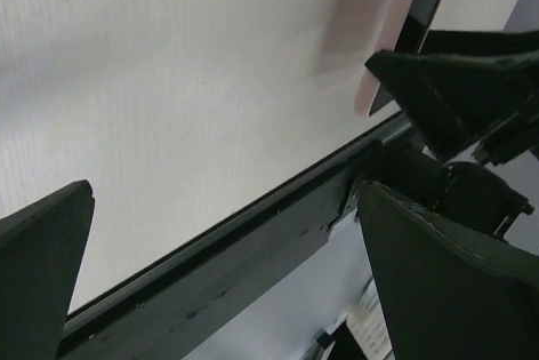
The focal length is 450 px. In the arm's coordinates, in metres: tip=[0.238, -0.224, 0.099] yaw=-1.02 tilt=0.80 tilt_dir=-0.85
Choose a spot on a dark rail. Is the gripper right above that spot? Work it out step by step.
Dark rail: at (236, 246)
Spot straight below the gripper: (82, 80)
Gap right in the picture ≈ 0.088 m
Gap up in the picture ≈ -0.215 m
Picture right, in the arm's axes = (cos(yaw), sin(yaw)) = (cos(-1.02), sin(-1.02)) = (0.523, -0.852)
Picture up, in the arm's axes = (-sin(yaw), cos(yaw)) = (0.852, 0.523)
Move = gap right × picture right + gap up × picture up = 0.088 × (0.523, -0.852) + (-0.215) × (0.852, 0.523) = (-0.137, -0.187) m
New position = tip + move = (0.238, -0.224) + (-0.137, -0.187) = (0.101, -0.411) m
Distance to move = √((-0.137)² + (-0.187)²) = 0.232 m
Lined up (within 0.02 m)? 0.232 ≥ 0.02, so no
